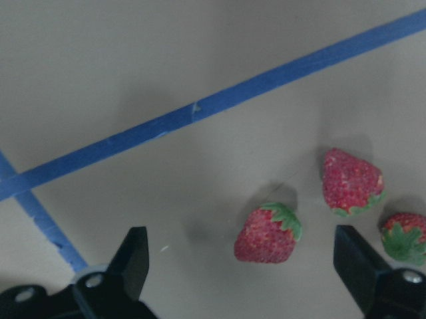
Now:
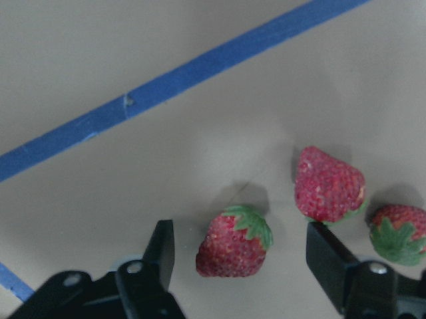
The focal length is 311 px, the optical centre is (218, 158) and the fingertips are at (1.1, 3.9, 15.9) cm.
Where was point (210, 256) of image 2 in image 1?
[248, 243]
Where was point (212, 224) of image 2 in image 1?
[250, 217]
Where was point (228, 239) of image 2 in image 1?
[266, 229]
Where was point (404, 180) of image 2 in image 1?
[413, 192]
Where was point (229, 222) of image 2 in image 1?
[266, 215]
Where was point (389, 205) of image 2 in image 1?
[400, 212]
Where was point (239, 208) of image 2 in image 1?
[274, 204]
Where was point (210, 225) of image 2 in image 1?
[248, 217]
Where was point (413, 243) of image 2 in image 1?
[419, 245]
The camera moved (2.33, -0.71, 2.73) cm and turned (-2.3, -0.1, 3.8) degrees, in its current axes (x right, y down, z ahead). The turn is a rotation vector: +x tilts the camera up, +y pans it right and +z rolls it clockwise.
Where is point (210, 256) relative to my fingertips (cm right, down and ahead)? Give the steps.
In image 1: (248, 243)
Lens distortion: small
Corrected for the turn = (248, 243) rotated by (2.3, 0.1, -3.8) degrees = (253, 228)
Shift in x = 253 − 210 = 43 px
Pixels from centre = 253 − 218 = 35 px
Depth = (focal length × move right − pixels from centre × move ahead) ÷ shift = (311 × 2.33 − 35 × 2.73) ÷ 43 = (724.63 − 95.55) ÷ 43 = 629.08 ÷ 43 = 14.6 cm
Right of the camera = (x − centre x) × depth ÷ focal length = (210 − 218) × 14.6 ÷ 311 = -0.4 cm
Down from the camera = (y − centre y) × depth ÷ focal length = (256 − 158) × 14.6 ÷ 311 = 4.6 cm
From the fingertips = (right, down, depth) − fingertips = (-0.4, 4.6, 14.6) − (1.1, 3.9, 15.9) = (-1.5, 0.7, -1.3) cm
Would closing now pinch that exact spot? yes
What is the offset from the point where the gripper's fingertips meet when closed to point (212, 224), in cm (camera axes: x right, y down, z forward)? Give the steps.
In image 1: (250, 217)
Lens distortion: small
Corrected for the turn = (250, 217) rotated by (2.3, 0.1, -3.8) degrees = (254, 202)
Shift in x = 254 − 212 = 42 px
Pixels from centre = 254 − 218 = 36 px
Depth = (focal length × move right − pixels from centre × move ahead) ÷ shift = (311 × 2.33 − 36 × 2.73) ÷ 42 = (724.63 − 98.28) ÷ 42 = 626.35 ÷ 42 = 14.9 cm
Right of the camera = (x − centre x) × depth ÷ focal length = (212 − 218) × 14.9 ÷ 311 = -0.3 cm
Down from the camera = (y − centre y) × depth ÷ focal length = (224 − 158) × 14.9 ÷ 311 = 3.2 cm
From the fingertips = (right, down, depth) − fingertips = (-0.3, 3.2, 14.9) − (1.1, 3.9, 15.9) = (-1.4, -0.7, -1.0) cm
Would closing now pinch that exact spot? yes
